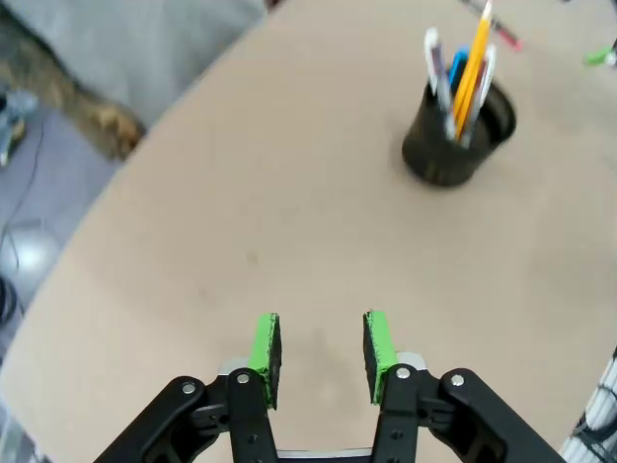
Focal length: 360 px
Q1. Please compare the yellow-orange stick located at (474, 66) and pixel (175, 170) and say which is nearer to the camera.
A1. yellow-orange stick located at (474, 66)

Q2. What's the camera's distance to pixel (227, 128)? Answer in inches.
A2. 14.4

Q3. What depth does the camera see pixel (269, 271) at? Answer in inches.
A3. 13.0

Q4. quick check: pixel (267, 283) or pixel (16, 165) closer to cam?
A4. pixel (267, 283)

Q5. Tell me if pixel (106, 146) is nearer to the camera than 9in.
A5. Nope

Q6. Based on this photo, what's the distance between the yellow-orange stick located at (474, 66) and pixel (106, 146)? Answer in inches.
A6. 18.4

Q7. quick q: pixel (18, 185) under 20in from the cam?
A7. Nope

